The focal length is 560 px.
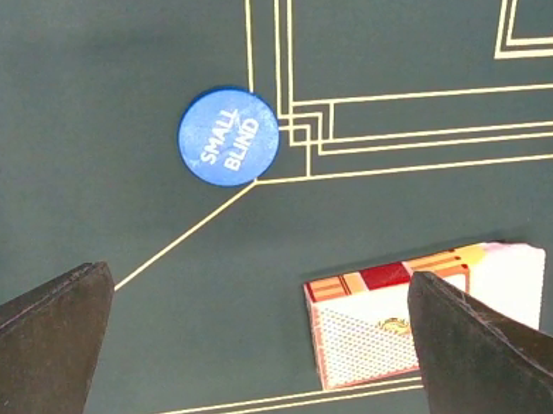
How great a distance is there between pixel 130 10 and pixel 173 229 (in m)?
0.108

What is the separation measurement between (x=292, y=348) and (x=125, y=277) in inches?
4.31

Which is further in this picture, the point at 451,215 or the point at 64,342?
the point at 451,215

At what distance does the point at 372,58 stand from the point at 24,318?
0.209 meters

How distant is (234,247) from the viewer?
0.981 feet

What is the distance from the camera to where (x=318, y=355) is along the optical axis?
31.5cm

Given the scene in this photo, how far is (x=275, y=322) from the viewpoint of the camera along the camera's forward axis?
1.068 feet

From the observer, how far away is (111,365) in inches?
12.59

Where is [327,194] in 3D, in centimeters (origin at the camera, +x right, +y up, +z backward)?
(2.7, 0.7, -29.4)

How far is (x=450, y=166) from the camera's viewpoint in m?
0.299

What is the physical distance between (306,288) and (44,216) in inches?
5.63

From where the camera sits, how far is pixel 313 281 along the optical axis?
12.43 inches

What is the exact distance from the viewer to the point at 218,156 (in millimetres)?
271

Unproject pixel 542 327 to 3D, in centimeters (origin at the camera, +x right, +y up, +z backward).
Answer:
(17.5, -7.9, -36.2)

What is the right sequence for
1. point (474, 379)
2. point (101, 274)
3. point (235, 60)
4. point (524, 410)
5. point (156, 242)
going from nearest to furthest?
point (524, 410)
point (474, 379)
point (101, 274)
point (235, 60)
point (156, 242)

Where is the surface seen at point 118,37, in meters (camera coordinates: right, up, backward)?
(-0.069, 0.074, -0.244)

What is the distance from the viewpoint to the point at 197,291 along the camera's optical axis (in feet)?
1.010

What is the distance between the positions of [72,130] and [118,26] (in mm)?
53

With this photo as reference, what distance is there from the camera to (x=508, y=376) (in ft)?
0.280

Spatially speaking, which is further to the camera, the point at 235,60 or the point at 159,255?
the point at 159,255

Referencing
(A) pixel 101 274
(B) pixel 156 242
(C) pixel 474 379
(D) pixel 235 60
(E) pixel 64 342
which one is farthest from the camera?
(B) pixel 156 242

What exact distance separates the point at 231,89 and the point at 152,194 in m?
0.066

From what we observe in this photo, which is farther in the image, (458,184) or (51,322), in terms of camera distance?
(458,184)
